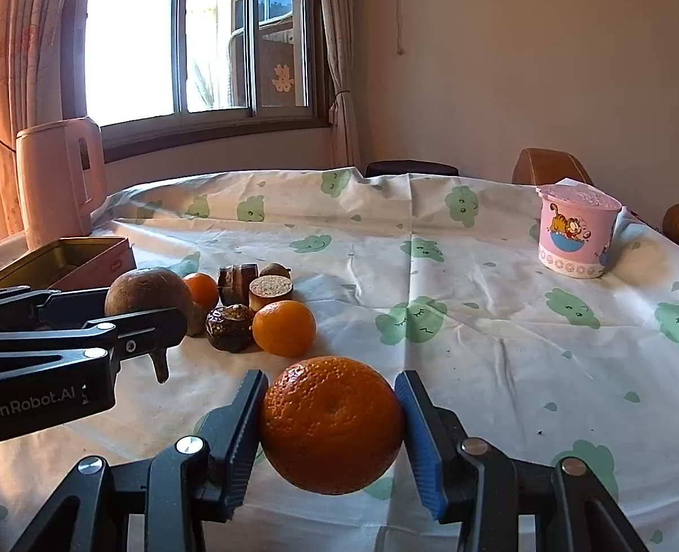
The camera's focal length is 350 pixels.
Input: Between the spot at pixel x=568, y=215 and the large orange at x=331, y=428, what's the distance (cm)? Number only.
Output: 32.9
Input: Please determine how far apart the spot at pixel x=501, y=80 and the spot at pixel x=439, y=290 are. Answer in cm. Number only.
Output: 237.2
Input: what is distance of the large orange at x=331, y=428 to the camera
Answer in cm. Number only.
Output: 8.8
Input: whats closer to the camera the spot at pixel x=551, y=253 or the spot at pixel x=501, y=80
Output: spot at pixel x=551, y=253
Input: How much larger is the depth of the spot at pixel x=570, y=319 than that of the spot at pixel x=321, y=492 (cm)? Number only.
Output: 15.0
